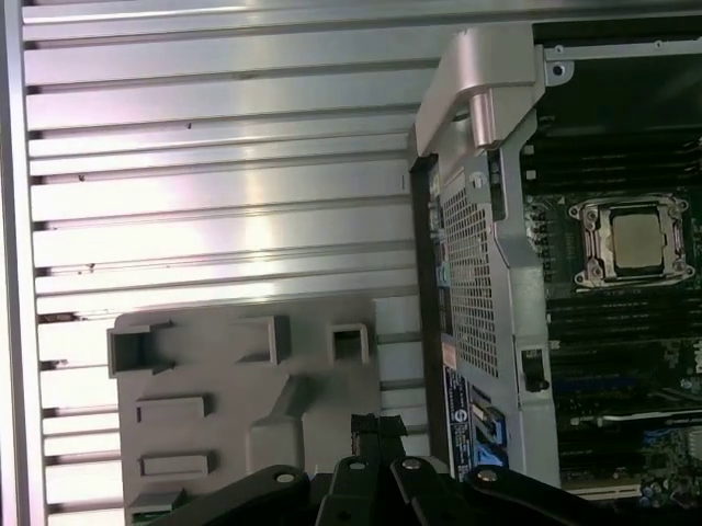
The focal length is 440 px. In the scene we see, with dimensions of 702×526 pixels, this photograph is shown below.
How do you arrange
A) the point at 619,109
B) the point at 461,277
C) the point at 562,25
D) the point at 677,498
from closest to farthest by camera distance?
the point at 562,25, the point at 461,277, the point at 619,109, the point at 677,498

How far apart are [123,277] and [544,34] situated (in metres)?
0.352

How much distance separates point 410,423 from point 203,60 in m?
0.363

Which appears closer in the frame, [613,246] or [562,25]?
[562,25]

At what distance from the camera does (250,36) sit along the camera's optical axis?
37.9cm

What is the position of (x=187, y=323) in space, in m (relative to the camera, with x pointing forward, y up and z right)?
(0.363, -0.046, -0.136)

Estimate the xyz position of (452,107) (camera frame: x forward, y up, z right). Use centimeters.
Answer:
(23.4, 8.7, 5.6)

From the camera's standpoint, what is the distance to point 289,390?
0.315 metres

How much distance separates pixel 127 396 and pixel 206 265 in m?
0.126

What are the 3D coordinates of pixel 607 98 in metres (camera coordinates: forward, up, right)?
(0.282, 0.113, 0.169)

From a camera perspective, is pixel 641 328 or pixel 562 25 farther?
pixel 641 328

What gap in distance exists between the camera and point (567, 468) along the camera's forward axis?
1.144ft

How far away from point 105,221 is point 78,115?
0.097 m

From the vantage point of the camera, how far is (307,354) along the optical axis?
0.364m

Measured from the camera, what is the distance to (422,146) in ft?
1.017

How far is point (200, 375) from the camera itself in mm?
360

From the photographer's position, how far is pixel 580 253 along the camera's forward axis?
14.07 inches

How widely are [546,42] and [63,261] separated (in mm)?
392

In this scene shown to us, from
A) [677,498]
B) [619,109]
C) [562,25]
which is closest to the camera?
[562,25]

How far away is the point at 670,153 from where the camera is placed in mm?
360

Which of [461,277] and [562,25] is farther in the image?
[461,277]

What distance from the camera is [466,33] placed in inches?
8.31

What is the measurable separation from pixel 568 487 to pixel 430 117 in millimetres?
304
